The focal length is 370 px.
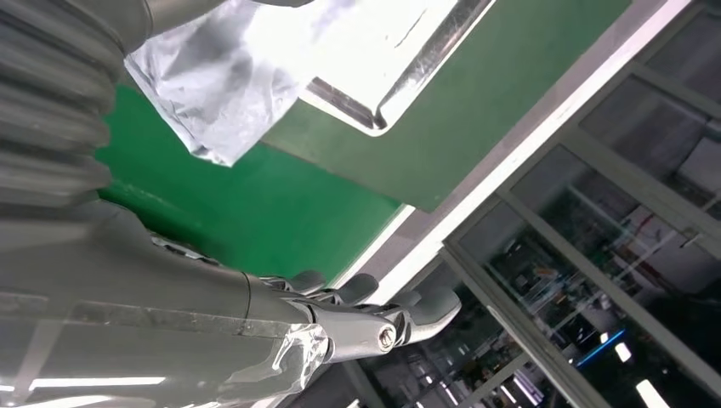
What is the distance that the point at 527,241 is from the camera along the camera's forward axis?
2339mm

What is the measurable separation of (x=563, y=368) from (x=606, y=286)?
0.536 m

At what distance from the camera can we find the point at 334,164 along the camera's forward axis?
0.467m

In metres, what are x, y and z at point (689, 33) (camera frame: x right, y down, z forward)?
(1.883, -0.999, 2.077)

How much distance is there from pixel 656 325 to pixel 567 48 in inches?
80.75

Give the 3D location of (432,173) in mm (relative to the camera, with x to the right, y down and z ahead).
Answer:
(122, -58, 618)

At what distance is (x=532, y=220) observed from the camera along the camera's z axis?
2.318 m

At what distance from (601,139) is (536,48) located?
2098 mm

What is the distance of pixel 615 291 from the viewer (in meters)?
2.039

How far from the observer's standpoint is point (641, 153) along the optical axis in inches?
83.42

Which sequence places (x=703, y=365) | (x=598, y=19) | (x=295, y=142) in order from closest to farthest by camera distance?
1. (x=295, y=142)
2. (x=598, y=19)
3. (x=703, y=365)

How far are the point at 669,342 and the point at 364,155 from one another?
226.4cm

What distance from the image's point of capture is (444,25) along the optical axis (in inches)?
11.39

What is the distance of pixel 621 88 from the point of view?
221.0 centimetres

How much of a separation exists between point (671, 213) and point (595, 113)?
71.7 centimetres

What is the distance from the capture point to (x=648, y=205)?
205.5cm

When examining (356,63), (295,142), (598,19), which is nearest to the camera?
(356,63)

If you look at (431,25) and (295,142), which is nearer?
(431,25)

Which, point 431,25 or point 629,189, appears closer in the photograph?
point 431,25

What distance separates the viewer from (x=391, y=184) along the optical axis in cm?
57.5

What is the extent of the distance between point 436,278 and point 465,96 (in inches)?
85.98

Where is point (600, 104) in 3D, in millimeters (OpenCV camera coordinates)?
(1495, -643, 2255)

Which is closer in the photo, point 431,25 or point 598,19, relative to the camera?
point 431,25
